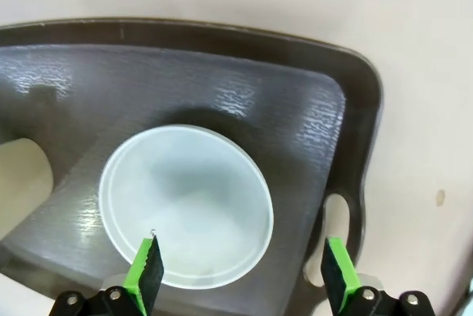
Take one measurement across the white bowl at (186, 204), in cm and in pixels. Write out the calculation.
Physical span ≈ 11.5 cm
Opposite edges: (110, 158), (264, 252)
Span in the image = √((264 − 110)² + (252 − 158)²) = 180 px
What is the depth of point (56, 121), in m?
0.229
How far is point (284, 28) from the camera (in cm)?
19.3
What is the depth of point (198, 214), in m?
0.232
